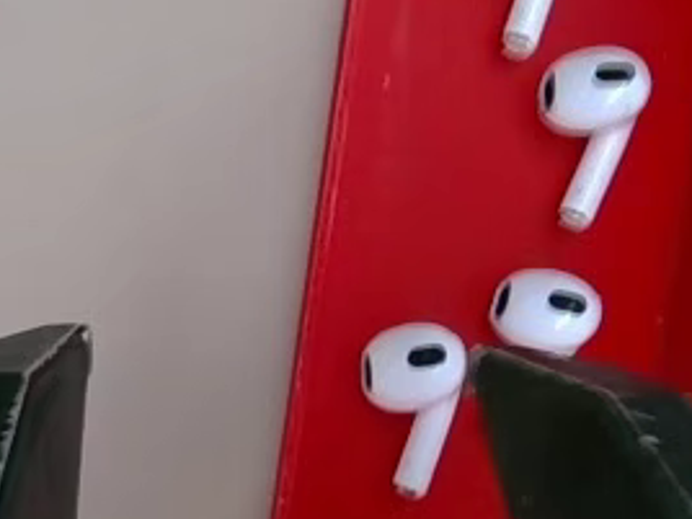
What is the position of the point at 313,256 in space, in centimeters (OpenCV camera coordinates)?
(-0.6, 0.0, 18.5)

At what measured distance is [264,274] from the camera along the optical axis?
7.29 inches

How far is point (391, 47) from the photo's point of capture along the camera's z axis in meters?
0.188

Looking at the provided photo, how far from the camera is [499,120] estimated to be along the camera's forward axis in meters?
0.194

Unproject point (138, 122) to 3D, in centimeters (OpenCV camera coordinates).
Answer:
(-3.7, -2.4, 17.7)

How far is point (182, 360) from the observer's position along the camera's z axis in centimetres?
18.0

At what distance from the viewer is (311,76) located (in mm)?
187

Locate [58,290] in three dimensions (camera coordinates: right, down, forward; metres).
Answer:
(-0.050, 0.005, 0.174)

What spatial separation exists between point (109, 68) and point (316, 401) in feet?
0.230

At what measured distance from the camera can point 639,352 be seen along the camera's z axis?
0.204 meters

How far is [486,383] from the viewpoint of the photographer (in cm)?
11.0

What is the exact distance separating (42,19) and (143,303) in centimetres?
5.2

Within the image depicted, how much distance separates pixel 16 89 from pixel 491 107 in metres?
0.086

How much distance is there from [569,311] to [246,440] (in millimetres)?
62

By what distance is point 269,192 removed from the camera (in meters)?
0.185

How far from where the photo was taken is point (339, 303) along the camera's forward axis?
18.7 cm

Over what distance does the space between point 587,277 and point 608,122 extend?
3.0cm

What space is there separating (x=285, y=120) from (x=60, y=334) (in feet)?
0.311
